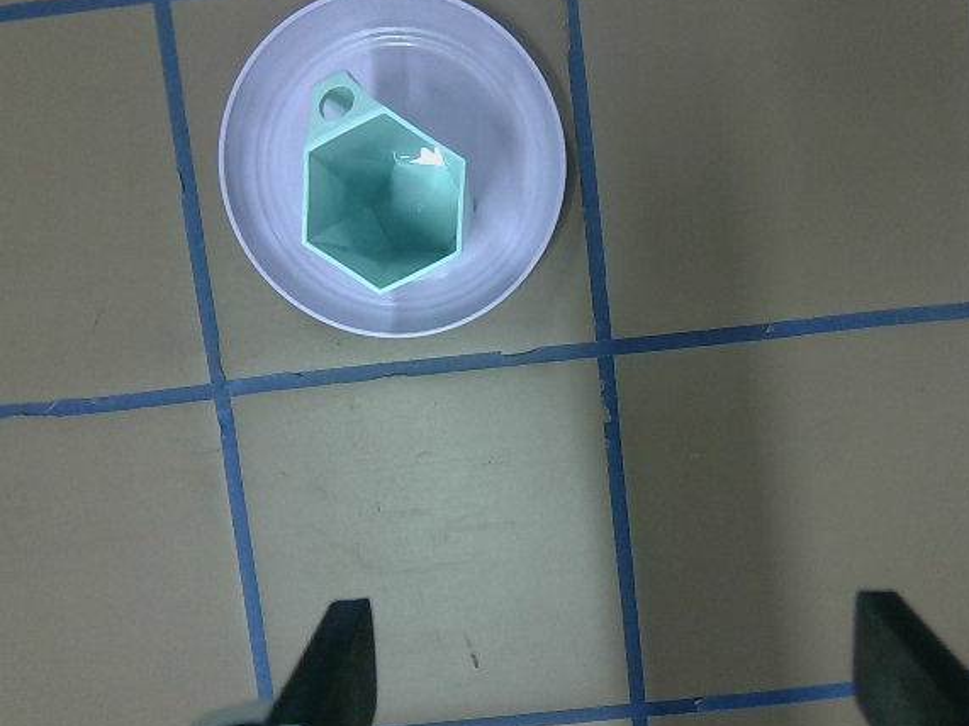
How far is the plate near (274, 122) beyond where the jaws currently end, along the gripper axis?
0.323 meters

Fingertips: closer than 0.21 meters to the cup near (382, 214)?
no

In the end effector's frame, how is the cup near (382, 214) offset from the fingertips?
left: 0.115 meters, up: 0.091 meters, forward: 0.327 meters

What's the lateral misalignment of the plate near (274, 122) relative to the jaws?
left: 0.177 meters

